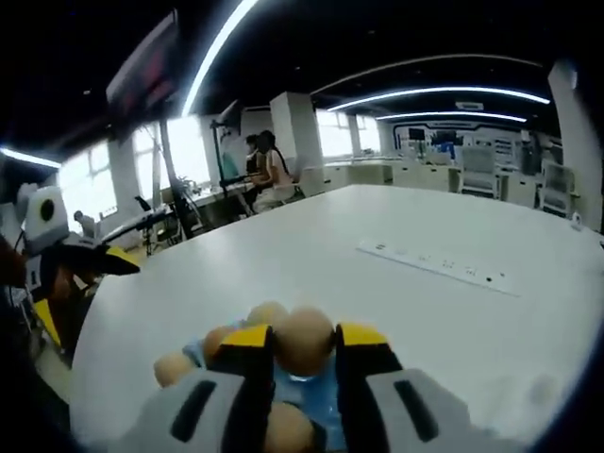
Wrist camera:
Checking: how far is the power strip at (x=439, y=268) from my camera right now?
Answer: About 24.1 cm
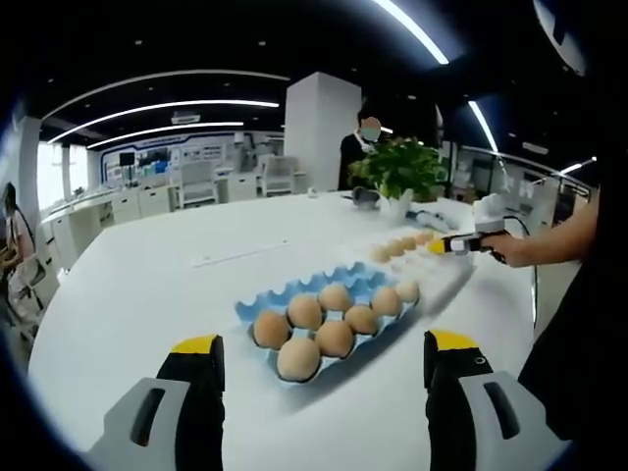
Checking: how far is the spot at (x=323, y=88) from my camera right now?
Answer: About 276.3 cm
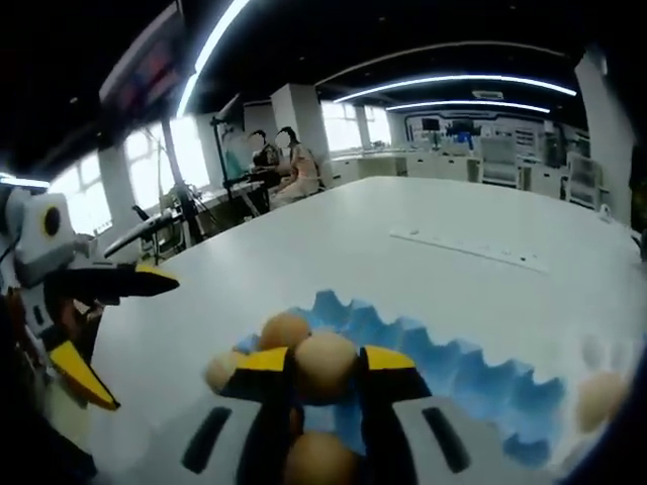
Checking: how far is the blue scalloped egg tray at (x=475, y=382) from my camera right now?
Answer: About 9.4 cm
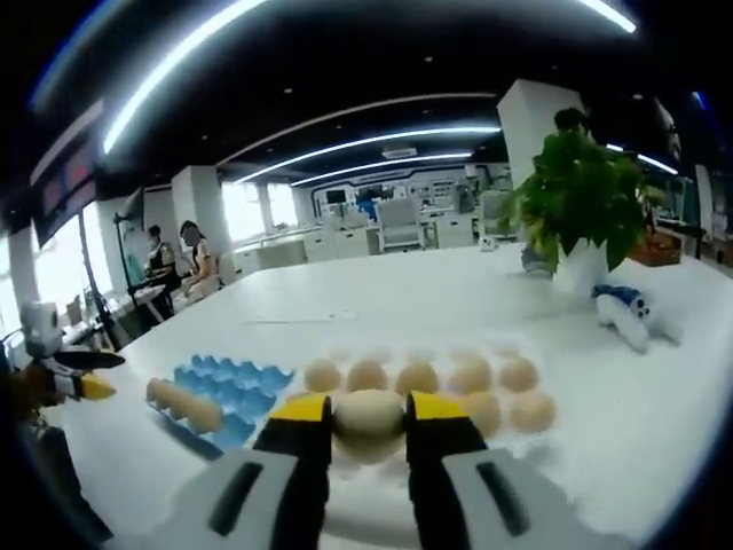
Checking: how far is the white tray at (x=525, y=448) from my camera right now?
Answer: About 11.8 cm
